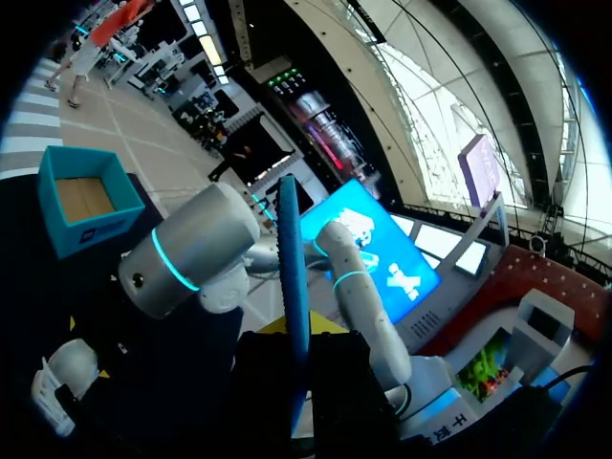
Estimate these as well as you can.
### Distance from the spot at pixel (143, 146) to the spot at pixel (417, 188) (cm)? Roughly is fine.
Approximately 713 cm.

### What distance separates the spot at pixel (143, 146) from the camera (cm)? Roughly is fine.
It's about 235 cm away.

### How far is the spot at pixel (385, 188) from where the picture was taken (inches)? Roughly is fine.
About 274 in.

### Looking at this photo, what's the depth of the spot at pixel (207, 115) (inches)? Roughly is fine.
Depth: 222 in.

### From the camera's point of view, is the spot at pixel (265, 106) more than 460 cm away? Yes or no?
yes

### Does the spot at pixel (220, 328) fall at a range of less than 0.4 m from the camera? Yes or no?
no

